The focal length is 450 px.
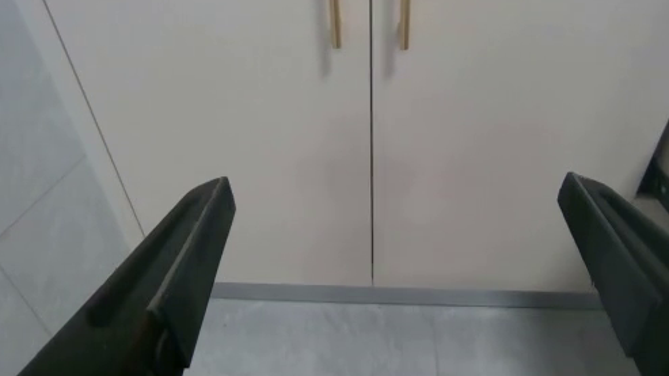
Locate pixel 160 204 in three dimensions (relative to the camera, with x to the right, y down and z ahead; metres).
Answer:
(-0.289, 0.028, 0.752)

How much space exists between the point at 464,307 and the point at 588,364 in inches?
10.10

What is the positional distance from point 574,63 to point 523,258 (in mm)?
366

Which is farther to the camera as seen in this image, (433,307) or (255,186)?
(433,307)

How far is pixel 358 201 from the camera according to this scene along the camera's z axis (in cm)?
72.3

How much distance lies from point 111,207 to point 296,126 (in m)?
0.358

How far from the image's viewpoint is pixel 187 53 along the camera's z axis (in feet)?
1.955

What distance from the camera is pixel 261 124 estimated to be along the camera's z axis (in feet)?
2.135

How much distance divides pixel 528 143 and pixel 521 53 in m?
0.138

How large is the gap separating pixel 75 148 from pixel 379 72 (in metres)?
0.461

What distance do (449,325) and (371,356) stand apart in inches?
6.99

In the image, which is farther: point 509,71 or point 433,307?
point 433,307

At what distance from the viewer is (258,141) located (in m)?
0.668

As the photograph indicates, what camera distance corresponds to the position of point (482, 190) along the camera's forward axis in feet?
2.251

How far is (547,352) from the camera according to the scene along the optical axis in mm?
814

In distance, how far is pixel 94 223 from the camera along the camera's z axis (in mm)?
715

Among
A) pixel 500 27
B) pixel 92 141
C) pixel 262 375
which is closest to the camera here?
pixel 500 27

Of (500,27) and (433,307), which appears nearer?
(500,27)

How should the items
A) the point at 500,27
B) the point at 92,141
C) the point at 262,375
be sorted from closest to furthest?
the point at 500,27 → the point at 92,141 → the point at 262,375

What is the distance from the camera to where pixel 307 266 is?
0.827 metres

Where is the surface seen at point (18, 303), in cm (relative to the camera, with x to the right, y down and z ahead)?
(-39.4, 14.5, 56.3)

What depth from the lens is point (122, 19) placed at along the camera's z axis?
576mm

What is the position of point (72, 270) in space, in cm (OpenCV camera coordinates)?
(-38.4, 12.3, 66.2)
